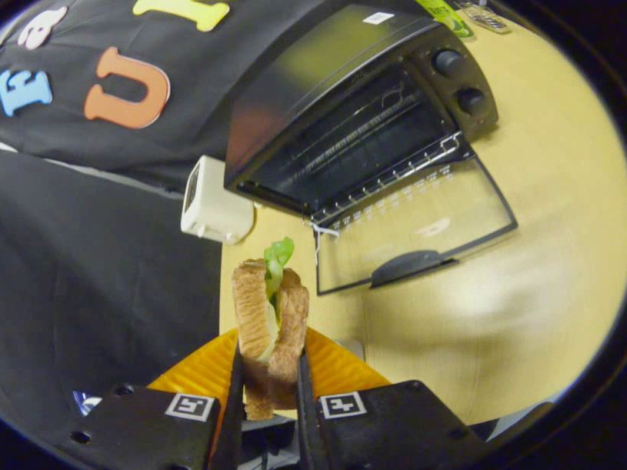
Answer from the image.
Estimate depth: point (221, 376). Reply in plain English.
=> The camera's distance to point (221, 376) comes out to 8.0 centimetres.
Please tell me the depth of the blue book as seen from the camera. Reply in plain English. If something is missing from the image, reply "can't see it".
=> can't see it
